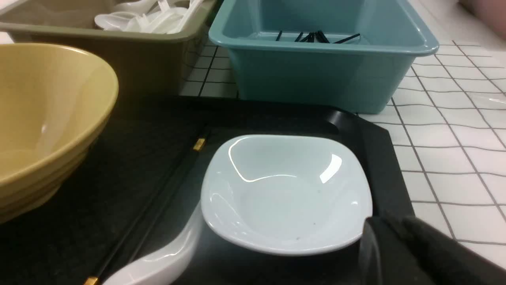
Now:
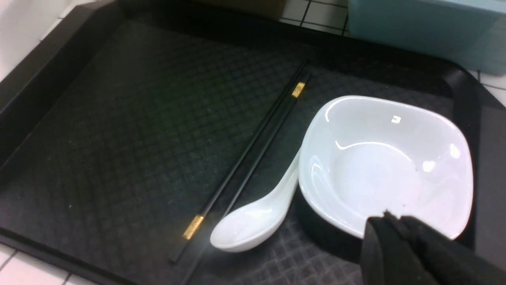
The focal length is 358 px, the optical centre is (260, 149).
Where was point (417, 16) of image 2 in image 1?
[290, 69]
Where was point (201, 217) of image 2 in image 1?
[96, 278]
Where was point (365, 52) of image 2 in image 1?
[257, 110]
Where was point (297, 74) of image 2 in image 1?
[197, 134]
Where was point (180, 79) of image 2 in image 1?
hidden
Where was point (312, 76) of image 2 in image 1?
[212, 134]
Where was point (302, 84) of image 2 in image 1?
[202, 140]
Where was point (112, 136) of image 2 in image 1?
out of view
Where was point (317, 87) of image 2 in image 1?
[217, 142]
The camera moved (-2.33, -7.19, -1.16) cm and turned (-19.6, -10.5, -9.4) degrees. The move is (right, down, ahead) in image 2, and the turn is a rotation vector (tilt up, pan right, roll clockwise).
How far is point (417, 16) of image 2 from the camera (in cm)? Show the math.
Match in image 1: (290, 69)
Lens distortion: small
With the camera's turn undone = (290, 69) rotated by (19.6, 10.5, 9.4) degrees = (395, -69)
Shift in y = -69 - 16 = -85 px
Pixels from centre = -69 - 149 = -218 px
Depth = (focal length * move down - pixels from centre * move ahead) / shift = (358 * (-7.19) - (-218) * (-1.16)) / (-85) = (-2574.02 - 252.88) / (-85) = -2826.9 / (-85) = 33.3 cm
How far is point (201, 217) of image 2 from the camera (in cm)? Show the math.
Match in image 1: (96, 278)
Lens distortion: small
With the camera's turn undone = (96, 278) rotated by (19.6, 10.5, 9.4) degrees = (169, 127)
Shift in y = 127 - 217 = -90 px
Pixels from centre = 127 - 149 = -22 px
Depth = (focal length * move down - pixels from centre * move ahead) / shift = (358 * (-7.19) - (-22) * (-1.16)) / (-90) = (-2574.02 - 25.52) / (-90) = -2599.54 / (-90) = 28.9 cm
